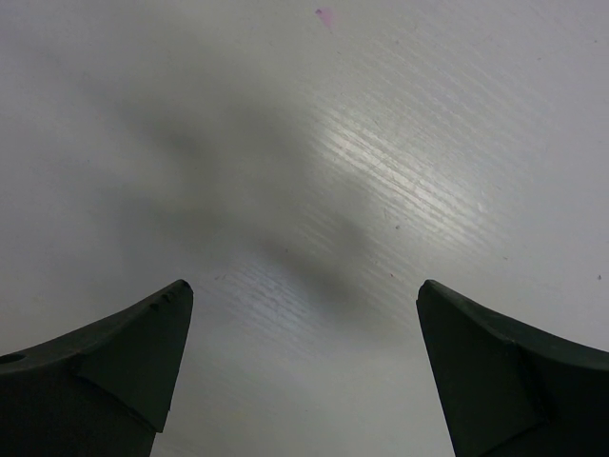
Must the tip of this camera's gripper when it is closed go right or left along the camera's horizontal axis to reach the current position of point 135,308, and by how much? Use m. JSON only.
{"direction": "left", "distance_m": 0.048}

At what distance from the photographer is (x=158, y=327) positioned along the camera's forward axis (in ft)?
0.380

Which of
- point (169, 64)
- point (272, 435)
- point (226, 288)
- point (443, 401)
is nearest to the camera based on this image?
point (443, 401)

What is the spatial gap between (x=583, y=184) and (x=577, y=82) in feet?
0.166

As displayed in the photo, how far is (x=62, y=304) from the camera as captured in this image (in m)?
0.197

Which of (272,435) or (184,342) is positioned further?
(272,435)

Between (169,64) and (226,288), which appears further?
(226,288)

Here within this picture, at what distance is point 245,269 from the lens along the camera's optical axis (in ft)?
0.641

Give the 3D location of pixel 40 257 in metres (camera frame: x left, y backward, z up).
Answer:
(0.134, -0.191, -0.014)

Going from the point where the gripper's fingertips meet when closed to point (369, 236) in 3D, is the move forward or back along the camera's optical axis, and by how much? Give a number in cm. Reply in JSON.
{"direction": "forward", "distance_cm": 4.5}

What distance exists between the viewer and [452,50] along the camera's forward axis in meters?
0.174

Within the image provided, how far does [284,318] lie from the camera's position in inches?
7.96

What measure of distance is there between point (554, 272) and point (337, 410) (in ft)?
0.468

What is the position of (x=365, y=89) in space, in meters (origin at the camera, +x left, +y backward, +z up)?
(-0.029, -0.177, 0.067)

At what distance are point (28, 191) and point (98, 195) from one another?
34mm

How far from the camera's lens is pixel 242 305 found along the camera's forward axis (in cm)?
20.0

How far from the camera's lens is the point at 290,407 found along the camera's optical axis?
0.214 m

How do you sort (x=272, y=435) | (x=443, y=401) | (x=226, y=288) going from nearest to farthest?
(x=443, y=401), (x=226, y=288), (x=272, y=435)

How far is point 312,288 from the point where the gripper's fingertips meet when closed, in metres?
0.051

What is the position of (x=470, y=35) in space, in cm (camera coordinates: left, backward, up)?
(-7.8, -17.3, 9.1)

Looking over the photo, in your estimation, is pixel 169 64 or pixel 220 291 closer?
pixel 169 64

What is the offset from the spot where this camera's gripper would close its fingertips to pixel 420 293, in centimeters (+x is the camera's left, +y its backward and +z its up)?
(-4.8, 0.1, -0.2)

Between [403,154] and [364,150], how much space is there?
0.020m

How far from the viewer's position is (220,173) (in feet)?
0.605

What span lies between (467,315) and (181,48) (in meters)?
0.162

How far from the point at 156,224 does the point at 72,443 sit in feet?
0.416

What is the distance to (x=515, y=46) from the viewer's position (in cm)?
17.5
